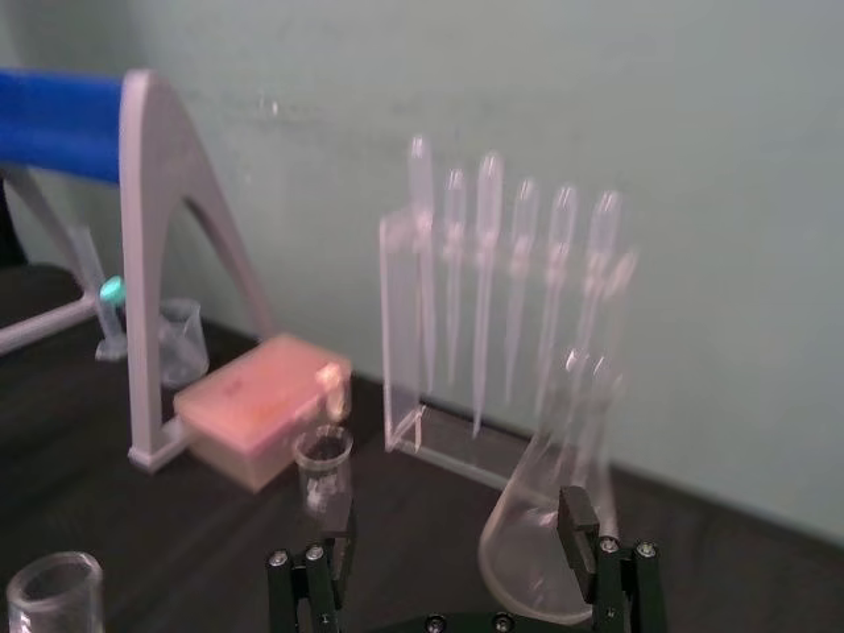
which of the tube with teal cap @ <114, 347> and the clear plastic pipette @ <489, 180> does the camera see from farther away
The tube with teal cap sits farther back.

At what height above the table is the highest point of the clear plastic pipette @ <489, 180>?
It reaches 8.9 inches.

